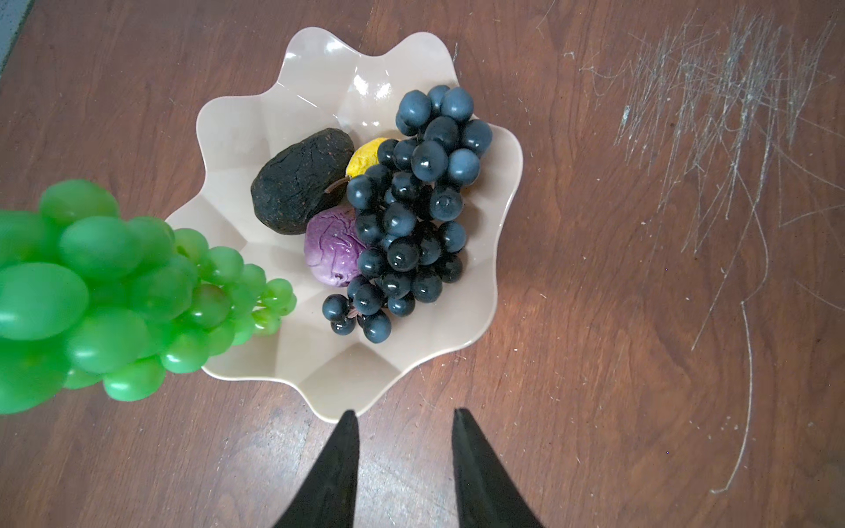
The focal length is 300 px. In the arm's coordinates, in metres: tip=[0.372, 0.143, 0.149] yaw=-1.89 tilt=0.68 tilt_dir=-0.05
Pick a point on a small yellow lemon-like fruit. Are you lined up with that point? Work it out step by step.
Small yellow lemon-like fruit: at (359, 160)
Where the gripper would land, going straight down: (439, 360)
Error right in the picture ~ -0.047 m
Error up in the picture ~ 0.130 m
Picture right, in the arm's axes = (cos(yaw), sin(yaw)) = (cos(-1.89), sin(-1.89)) = (-0.314, -0.949)
Picture up, in the arm's axes = (-sin(yaw), cos(yaw)) = (0.949, -0.314)
Move = error right * picture right + error up * picture up = -0.047 * (-0.314, -0.949) + 0.130 * (0.949, -0.314) = (0.138, 0.004) m
Target = tip + move = (0.372, 0.143) + (0.138, 0.004) = (0.510, 0.147) m
Length of the move = sqrt(0.138**2 + 0.004**2) = 0.138 m
Lined up (within 0.02 m)? 0.138 >= 0.02, so no
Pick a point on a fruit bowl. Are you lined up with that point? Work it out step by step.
Fruit bowl: at (341, 89)
Where the gripper would land, going straight down: (439, 360)
Error right in the picture ~ -0.071 m
Error up in the picture ~ 0.201 m
Picture right, in the arm's axes = (cos(yaw), sin(yaw)) = (cos(-1.89), sin(-1.89)) = (-0.314, -0.949)
Picture up, in the arm's axes = (-sin(yaw), cos(yaw)) = (0.949, -0.314)
Move = error right * picture right + error up * picture up = -0.071 * (-0.314, -0.949) + 0.201 * (0.949, -0.314) = (0.213, 0.004) m
Target = tip + move = (0.372, 0.143) + (0.213, 0.004) = (0.585, 0.147) m
Length of the move = sqrt(0.213**2 + 0.004**2) = 0.213 m
Lined up (within 0.02 m)? 0.213 >= 0.02, so no
